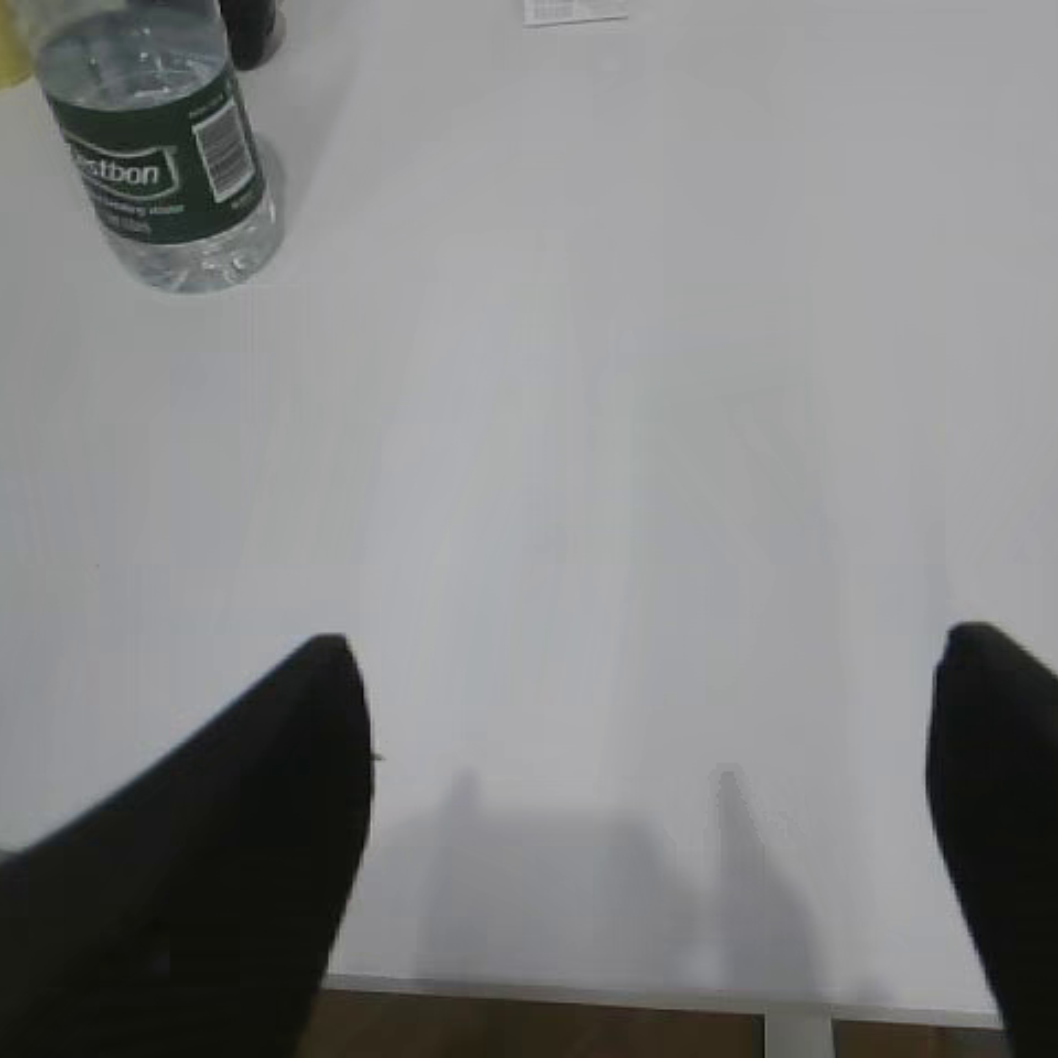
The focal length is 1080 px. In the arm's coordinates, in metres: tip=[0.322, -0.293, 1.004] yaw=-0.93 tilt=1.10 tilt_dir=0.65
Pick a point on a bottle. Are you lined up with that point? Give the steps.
Bottle: pixel (137, 78)
Spot straight below the gripper: (655, 1047)
Error right in the image ~ -0.153 m
Error up in the image ~ 0.249 m
Image right, in the arm's axes = (cos(yaw), sin(yaw)) = (cos(-0.93), sin(-0.93)) = (0.598, -0.802)
Image up, in the arm's axes = (-sin(yaw), cos(yaw)) = (0.802, 0.598)
Move = error right * image right + error up * image up = -0.153 * (0.598, -0.802) + 0.249 * (0.802, 0.598) = (0.108, 0.272) m
Target = tip + move = (0.322, -0.293) + (0.108, 0.272) = (0.430, -0.021) m
Length of the move = sqrt(0.108**2 + 0.272**2) = 0.293 m
Lined up (within 0.02 m)? 0.293 >= 0.02, so no
